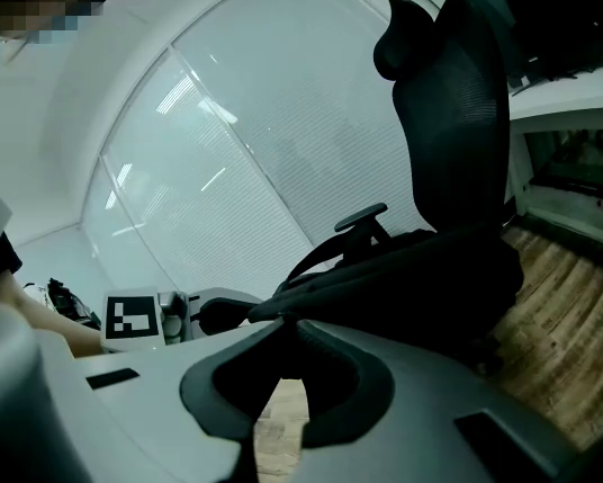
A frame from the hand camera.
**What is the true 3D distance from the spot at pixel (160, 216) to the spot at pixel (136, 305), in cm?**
Around 136.6 cm

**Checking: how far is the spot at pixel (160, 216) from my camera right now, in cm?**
Around 109.2 cm

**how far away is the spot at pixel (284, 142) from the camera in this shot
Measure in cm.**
Around 85.9 cm

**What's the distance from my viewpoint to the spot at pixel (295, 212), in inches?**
Around 38.8 in

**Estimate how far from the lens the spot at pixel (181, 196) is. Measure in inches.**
Around 40.1 in

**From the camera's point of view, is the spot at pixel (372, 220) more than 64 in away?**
No

